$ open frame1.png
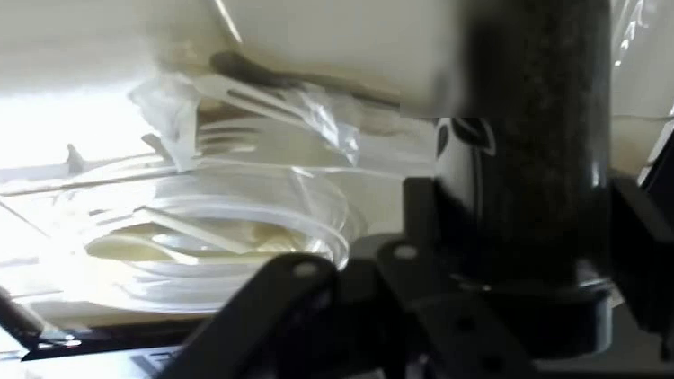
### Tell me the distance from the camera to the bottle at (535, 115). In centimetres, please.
about 13.8 centimetres

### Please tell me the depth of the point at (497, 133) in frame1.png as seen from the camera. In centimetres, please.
about 14.1 centimetres

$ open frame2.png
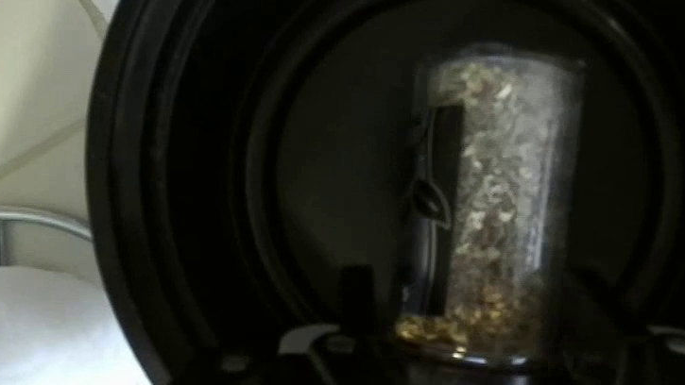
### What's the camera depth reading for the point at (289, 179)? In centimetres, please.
about 20.8 centimetres

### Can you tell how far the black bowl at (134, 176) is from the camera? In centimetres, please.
about 16.3 centimetres

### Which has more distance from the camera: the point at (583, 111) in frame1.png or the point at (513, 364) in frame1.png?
the point at (583, 111) in frame1.png

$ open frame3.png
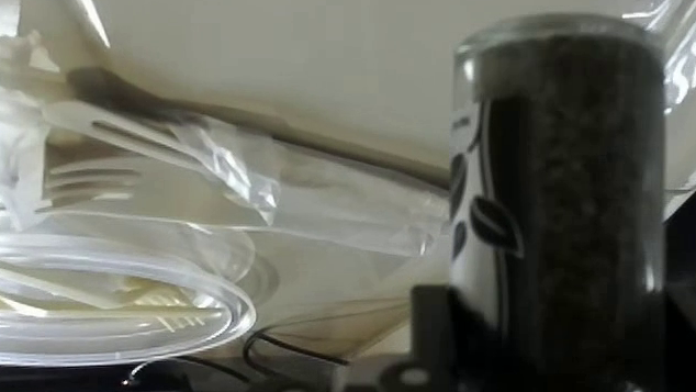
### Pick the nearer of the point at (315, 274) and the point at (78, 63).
the point at (78, 63)

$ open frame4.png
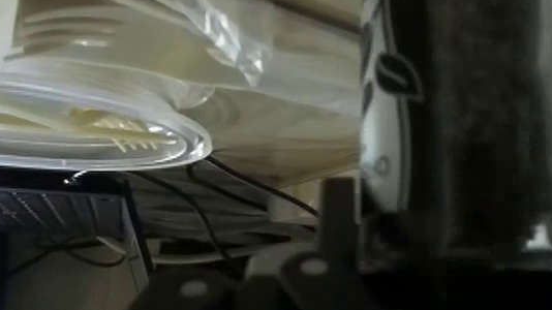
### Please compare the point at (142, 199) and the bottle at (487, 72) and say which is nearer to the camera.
the bottle at (487, 72)

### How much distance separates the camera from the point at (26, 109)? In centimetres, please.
about 30.9 centimetres

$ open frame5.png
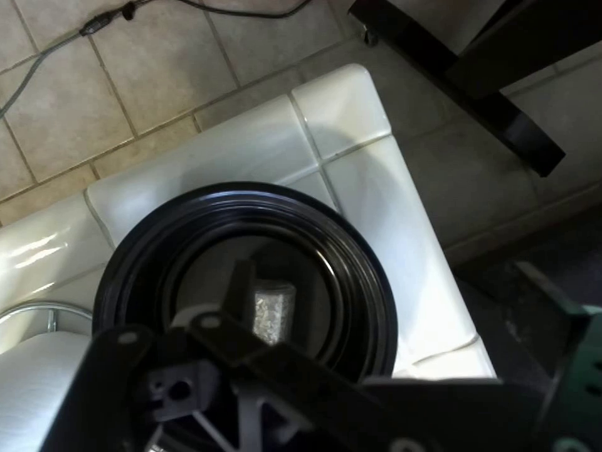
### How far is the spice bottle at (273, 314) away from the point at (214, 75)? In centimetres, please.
about 103.7 centimetres

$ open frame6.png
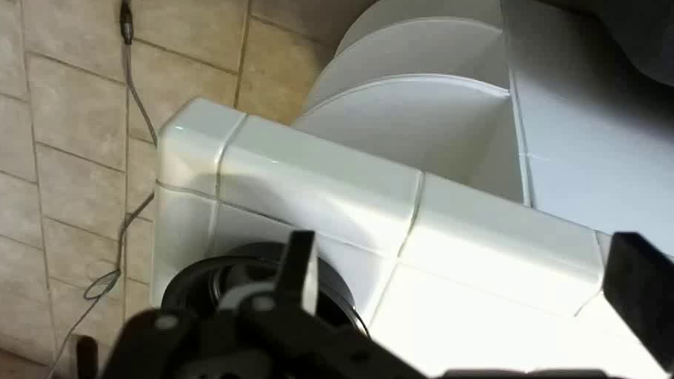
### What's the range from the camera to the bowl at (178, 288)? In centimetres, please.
about 44.5 centimetres

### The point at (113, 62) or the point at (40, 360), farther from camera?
the point at (40, 360)

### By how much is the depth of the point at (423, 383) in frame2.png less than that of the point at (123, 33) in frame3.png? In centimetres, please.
4.6 centimetres

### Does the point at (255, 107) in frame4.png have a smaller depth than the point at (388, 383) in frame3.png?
no

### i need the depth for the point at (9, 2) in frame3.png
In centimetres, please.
about 19.7 centimetres

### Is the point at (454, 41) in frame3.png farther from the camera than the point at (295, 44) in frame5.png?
no

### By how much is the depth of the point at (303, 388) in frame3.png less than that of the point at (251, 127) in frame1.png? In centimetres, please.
17.5 centimetres

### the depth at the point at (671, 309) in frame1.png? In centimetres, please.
about 12.2 centimetres

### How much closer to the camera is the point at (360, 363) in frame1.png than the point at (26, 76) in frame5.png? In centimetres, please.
108.3 centimetres

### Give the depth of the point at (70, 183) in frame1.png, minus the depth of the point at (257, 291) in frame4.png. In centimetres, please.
22.6 centimetres

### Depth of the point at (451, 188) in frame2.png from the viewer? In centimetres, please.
about 16.8 centimetres

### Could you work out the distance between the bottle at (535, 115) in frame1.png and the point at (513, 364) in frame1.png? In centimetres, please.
about 6.7 centimetres

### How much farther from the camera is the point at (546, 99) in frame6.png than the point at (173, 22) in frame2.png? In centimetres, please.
53.9 centimetres

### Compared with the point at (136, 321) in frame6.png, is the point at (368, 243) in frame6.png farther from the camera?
yes

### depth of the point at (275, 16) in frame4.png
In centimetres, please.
about 21.6 centimetres

